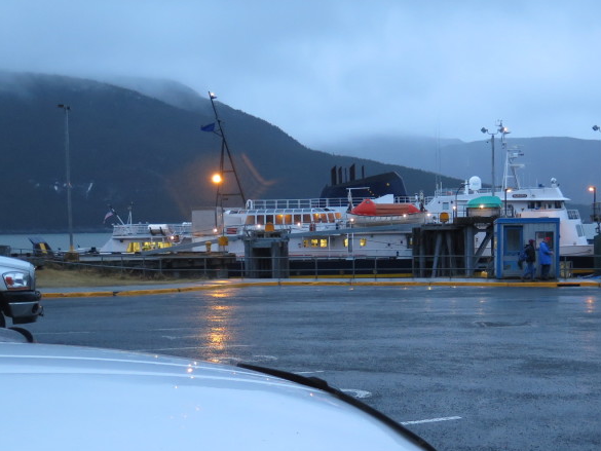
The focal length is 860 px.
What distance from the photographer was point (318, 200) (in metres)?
66.0

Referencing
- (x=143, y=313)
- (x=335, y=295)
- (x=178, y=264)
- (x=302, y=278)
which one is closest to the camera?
(x=143, y=313)

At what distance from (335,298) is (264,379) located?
2062 cm

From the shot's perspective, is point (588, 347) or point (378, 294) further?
point (378, 294)

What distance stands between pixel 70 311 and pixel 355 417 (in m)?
18.2

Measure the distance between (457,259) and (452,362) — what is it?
3484cm

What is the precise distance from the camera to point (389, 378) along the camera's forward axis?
9.73 meters

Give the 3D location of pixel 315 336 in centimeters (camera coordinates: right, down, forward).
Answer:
(25, 182, 1403)

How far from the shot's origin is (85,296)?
83.6 feet

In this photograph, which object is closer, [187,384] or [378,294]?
[187,384]

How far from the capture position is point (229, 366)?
2815 mm

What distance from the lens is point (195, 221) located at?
61.3 m

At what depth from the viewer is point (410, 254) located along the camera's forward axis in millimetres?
50236

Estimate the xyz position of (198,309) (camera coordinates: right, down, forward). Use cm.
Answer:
(-232, 194, 1988)

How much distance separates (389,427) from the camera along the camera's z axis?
2.35m

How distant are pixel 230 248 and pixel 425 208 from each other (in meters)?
12.9

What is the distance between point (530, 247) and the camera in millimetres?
29623

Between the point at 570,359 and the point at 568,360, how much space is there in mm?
113

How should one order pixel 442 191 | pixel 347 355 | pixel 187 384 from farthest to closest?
1. pixel 442 191
2. pixel 347 355
3. pixel 187 384

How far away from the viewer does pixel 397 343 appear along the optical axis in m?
13.0

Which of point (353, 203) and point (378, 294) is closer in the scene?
point (378, 294)

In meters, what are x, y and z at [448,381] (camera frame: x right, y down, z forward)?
(1.66, 1.76, 9.50)

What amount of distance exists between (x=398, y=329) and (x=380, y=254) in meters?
35.7
